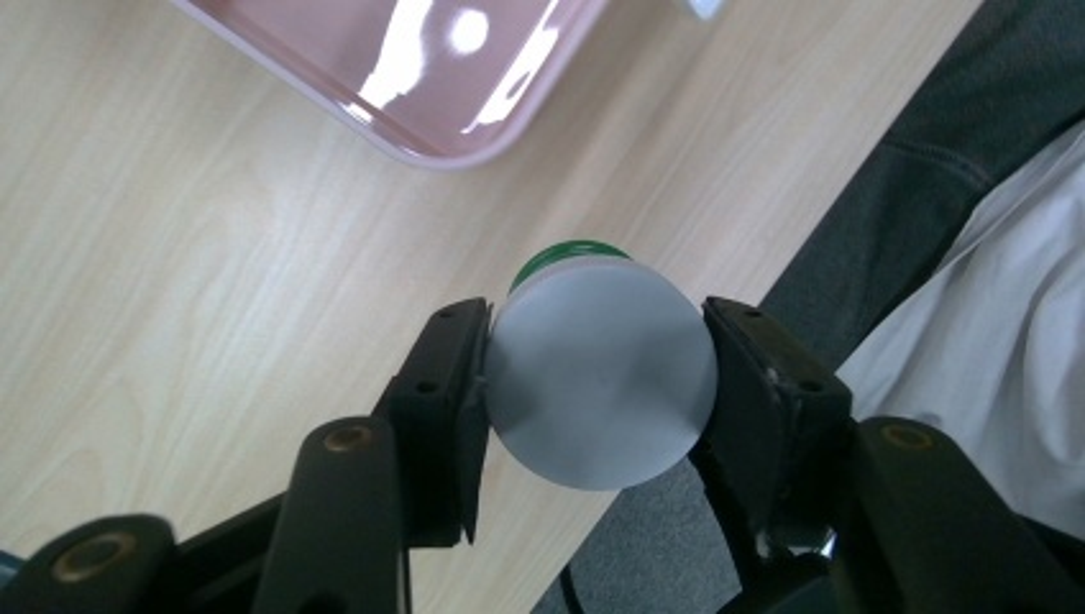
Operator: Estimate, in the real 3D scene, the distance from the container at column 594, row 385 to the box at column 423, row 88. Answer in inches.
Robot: 8.2 inches
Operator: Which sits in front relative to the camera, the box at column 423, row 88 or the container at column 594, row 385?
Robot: The container
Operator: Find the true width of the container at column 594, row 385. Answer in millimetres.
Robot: 40 millimetres
